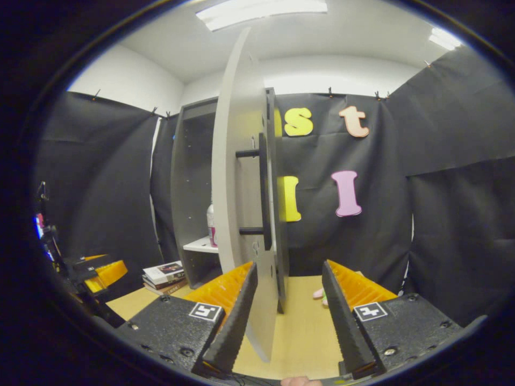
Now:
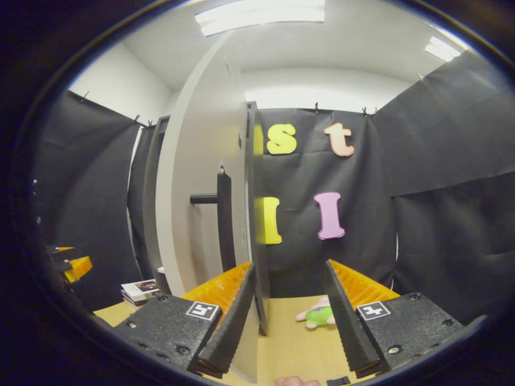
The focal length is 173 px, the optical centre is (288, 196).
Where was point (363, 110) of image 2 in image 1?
[376, 94]
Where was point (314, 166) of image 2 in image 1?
[330, 147]
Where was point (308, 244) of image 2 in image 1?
[326, 221]
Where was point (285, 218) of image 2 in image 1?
[304, 196]
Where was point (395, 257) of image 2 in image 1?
[410, 238]
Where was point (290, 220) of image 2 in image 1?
[308, 198]
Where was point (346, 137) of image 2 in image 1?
[360, 119]
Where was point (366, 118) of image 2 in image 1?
[379, 101]
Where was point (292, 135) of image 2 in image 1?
[308, 118]
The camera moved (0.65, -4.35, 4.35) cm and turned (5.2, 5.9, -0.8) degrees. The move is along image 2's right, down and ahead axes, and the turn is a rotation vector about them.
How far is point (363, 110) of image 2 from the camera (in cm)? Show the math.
In image 1: (376, 94)
Lens distortion: too large to triangulate
Depth by eye ≈ 97.2 cm
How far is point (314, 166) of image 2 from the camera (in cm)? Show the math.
In image 1: (330, 147)
Lens distortion: too large to triangulate
Depth by eye ≈ 95.9 cm
